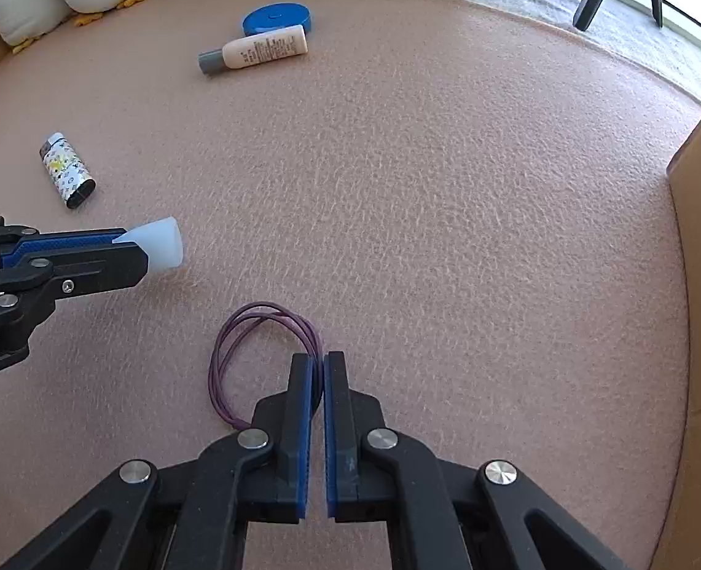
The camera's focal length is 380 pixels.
**Which is the more faraway one, point (533, 117) or point (212, 2)? Answer in a sentence.**
For point (533, 117) versus point (212, 2), the deeper object is point (212, 2).

**Where along the depth axis is point (32, 50), counting from the camera? Roughly is fine. Answer in a sentence.**
From where the picture was taken, point (32, 50) is about 295 millimetres away.

**For this image, determine the depth of point (533, 371). Roughly is fine. Answer in a sentence.**
The range from the camera to point (533, 371) is 138 millimetres.

**I want to know how far point (135, 257) is from the camera. Roughly is fine. Answer in a sentence.**
The z-distance from the camera to point (135, 257) is 129 millimetres.

**Point (380, 54) — depth? Roughly is fine. Answer in a sentence.**
The camera sees point (380, 54) at a depth of 214 millimetres.

**camera to point (316, 91) distance pls
Roughly is fine. Answer in a sentence.**
The image puts point (316, 91) at a depth of 201 millimetres.

